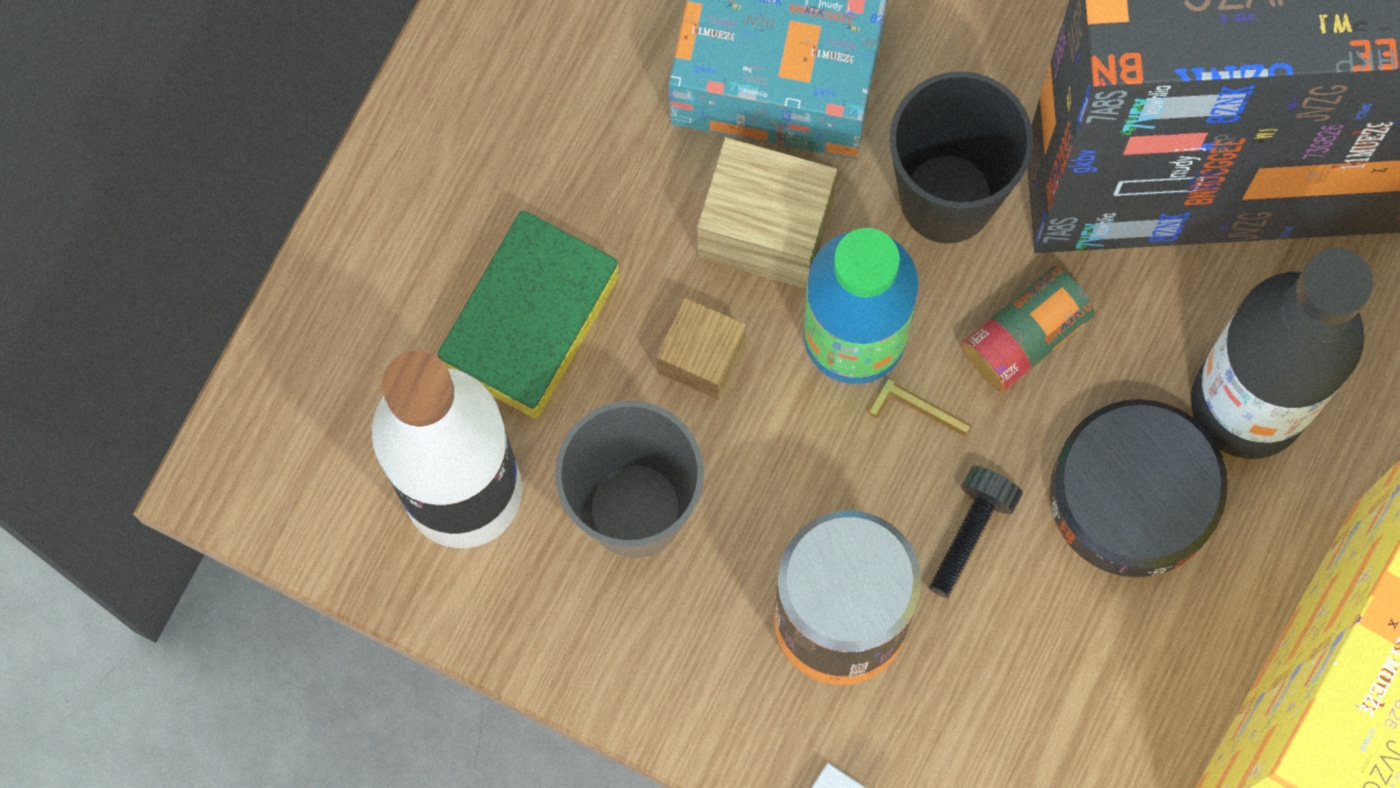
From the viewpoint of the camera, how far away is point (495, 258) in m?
1.536

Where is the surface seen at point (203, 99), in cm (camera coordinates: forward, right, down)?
(191.8, -31.2, -18.5)

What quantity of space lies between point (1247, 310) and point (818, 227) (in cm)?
22.4

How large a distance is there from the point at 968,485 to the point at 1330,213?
226 millimetres

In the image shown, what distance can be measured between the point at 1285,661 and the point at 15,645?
1316 mm

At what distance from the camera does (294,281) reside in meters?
1.563

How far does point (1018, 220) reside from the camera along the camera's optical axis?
1.567m

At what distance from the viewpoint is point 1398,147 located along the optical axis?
1.417 metres

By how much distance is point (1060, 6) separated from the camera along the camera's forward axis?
1.593 meters

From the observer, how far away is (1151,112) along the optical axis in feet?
4.413

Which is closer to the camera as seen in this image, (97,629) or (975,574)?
(975,574)

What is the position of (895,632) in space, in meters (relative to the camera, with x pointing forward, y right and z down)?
(1.399, 0.090, 0.109)

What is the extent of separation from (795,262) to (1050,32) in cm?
19.6

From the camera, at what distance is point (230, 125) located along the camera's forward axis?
1.996m

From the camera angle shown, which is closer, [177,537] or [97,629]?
[177,537]

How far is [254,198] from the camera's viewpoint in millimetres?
2125

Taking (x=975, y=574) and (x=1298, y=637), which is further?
(x=975, y=574)
